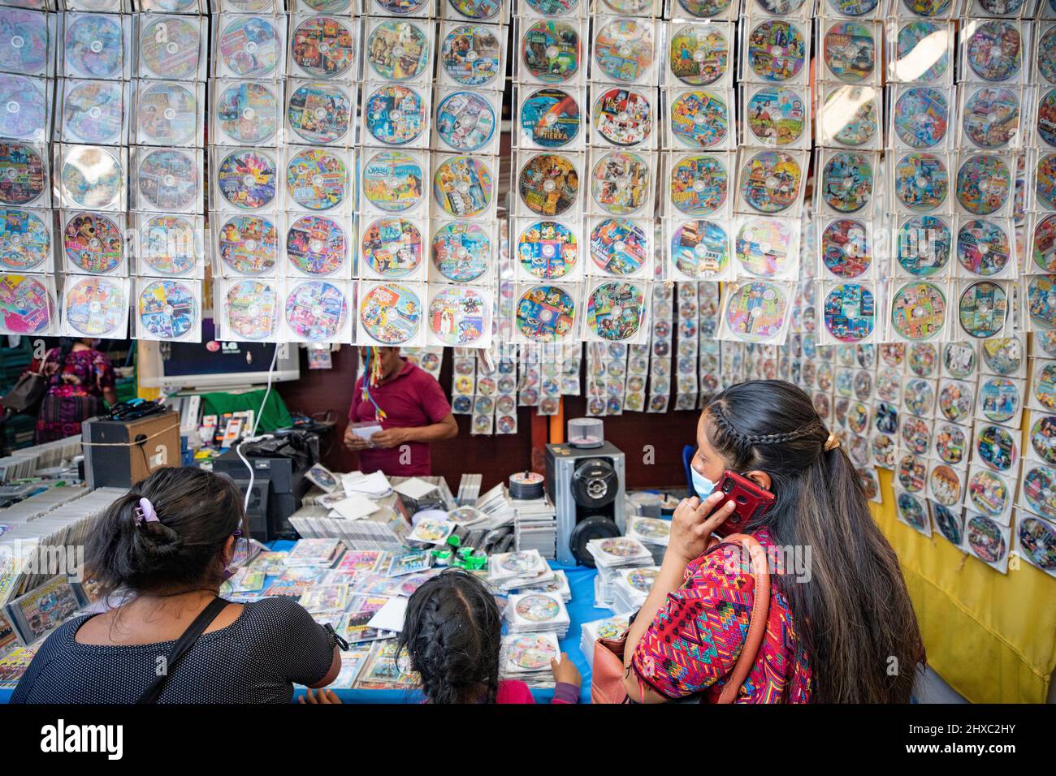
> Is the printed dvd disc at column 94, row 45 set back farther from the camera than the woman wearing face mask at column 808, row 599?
yes
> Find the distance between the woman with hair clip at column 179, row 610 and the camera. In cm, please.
approx. 118.1 centimeters
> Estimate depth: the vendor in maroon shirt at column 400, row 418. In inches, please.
approx. 114.7 inches
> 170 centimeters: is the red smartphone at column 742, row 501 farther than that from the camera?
no
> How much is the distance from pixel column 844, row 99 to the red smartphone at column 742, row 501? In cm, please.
approx. 98.9 centimeters
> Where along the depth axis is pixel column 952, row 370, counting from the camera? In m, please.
approx. 2.430 meters
